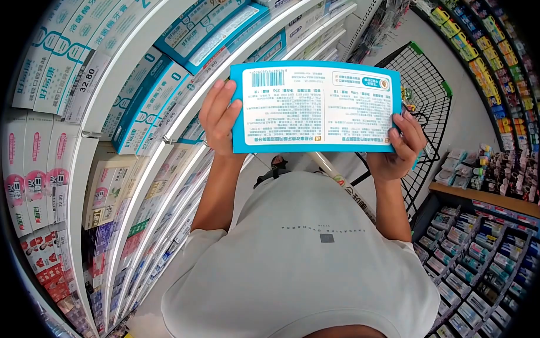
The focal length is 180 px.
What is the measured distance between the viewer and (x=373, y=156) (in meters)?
0.245

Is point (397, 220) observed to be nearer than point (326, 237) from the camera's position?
No

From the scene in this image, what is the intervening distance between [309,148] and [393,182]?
0.615 feet

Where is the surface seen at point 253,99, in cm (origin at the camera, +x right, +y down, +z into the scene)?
(-2.0, -7.9, 19.7)

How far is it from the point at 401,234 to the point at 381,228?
0.168 ft

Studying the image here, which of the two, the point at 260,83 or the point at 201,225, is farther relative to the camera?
the point at 201,225

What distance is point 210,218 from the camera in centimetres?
32.5

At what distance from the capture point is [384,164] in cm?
22.7

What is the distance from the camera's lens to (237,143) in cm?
21.4

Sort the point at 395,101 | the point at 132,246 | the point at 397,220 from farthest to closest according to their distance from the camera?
the point at 132,246
the point at 397,220
the point at 395,101

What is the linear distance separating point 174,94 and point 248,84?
20.2cm

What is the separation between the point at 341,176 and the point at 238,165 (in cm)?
26.3

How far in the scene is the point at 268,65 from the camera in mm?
185

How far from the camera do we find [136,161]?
0.325m

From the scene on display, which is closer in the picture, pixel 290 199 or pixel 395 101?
pixel 395 101

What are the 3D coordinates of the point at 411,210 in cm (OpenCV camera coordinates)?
(135.3, 40.3, 130.6)

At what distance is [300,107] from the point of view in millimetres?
195

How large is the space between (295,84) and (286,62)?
0.094 ft

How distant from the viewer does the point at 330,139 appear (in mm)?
202

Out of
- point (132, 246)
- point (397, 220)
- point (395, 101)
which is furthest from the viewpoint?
point (132, 246)

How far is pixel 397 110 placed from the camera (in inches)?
7.11

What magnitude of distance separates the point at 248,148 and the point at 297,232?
12.6 cm

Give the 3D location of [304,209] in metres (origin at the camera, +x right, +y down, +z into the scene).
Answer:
(0.056, 0.066, 0.283)
